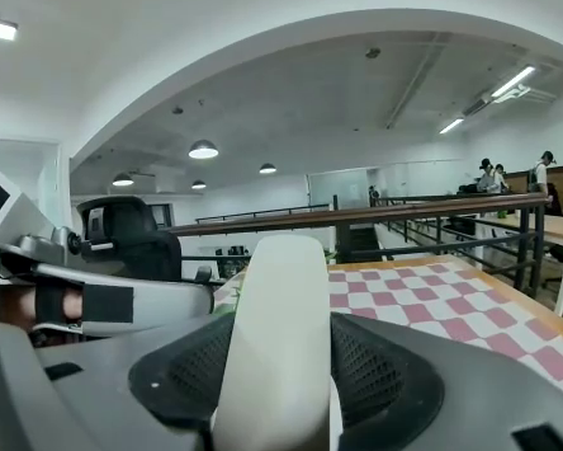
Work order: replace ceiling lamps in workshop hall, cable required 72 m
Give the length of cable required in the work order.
72 m

Distance of the point at 438,208 relative to the point at pixel 279,329? No need to be exact. Answer in a sentence.
The vector from the point at pixel 279,329 to the point at 438,208 has a length of 41 inches.

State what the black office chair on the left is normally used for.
It is normally used for sitting on, usually while working at a desk.

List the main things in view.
In view are a white block-like object held by a gripper, a checked cloth on a table, a black chair, a railing, ceiling lights and some people in the background.

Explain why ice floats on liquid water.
Ice floats because water expands as it freezes, making ice less dense than liquid water.

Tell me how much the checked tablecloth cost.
Can't tell the price from the photo.

